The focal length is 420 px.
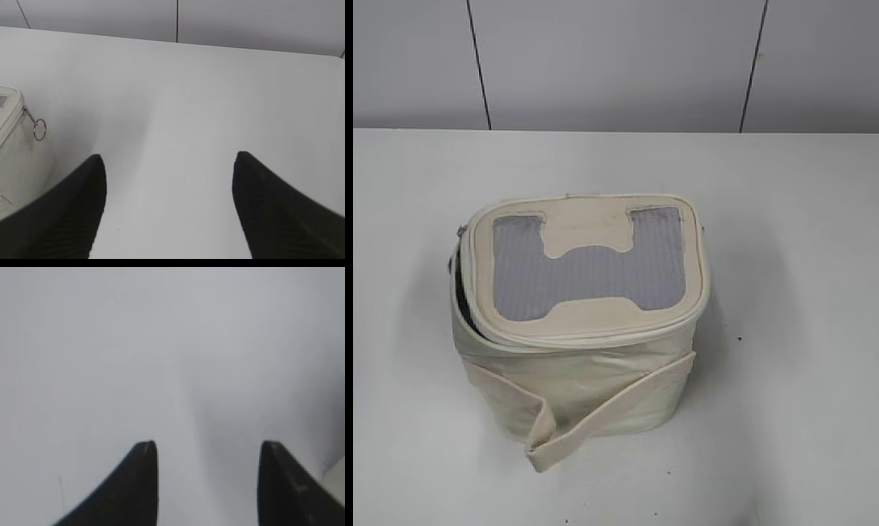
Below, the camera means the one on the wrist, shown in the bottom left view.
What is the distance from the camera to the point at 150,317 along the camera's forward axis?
477 millimetres

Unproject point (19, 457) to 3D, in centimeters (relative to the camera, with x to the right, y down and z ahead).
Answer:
(-13.1, 5.2, 38.2)

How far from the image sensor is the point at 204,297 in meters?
0.498

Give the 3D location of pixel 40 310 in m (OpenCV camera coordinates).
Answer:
(-0.147, -0.096, 0.475)

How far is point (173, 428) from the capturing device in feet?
1.320

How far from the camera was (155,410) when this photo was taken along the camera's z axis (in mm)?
412

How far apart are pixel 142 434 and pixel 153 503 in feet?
0.943

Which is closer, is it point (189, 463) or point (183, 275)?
point (189, 463)

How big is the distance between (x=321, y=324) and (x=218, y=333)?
126 mm

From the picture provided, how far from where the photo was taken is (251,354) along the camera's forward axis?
455 millimetres

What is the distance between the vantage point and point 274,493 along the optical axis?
10.0cm

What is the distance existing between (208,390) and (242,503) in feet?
0.382

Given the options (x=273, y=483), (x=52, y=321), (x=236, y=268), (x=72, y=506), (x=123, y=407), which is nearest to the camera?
(x=273, y=483)

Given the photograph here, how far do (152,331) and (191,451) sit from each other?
14.9 cm

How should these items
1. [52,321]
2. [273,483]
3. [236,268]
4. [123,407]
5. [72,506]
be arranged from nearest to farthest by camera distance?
[273,483] → [72,506] → [123,407] → [52,321] → [236,268]

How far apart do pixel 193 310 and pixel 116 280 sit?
103 mm

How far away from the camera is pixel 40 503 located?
0.361m

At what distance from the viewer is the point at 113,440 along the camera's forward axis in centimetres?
39.3

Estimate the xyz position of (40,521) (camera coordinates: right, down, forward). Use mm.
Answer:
(-104, 97, 354)

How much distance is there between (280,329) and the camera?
477 mm

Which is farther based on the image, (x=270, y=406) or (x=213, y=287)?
(x=213, y=287)

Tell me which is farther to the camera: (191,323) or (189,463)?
(191,323)

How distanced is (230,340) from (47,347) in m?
0.195
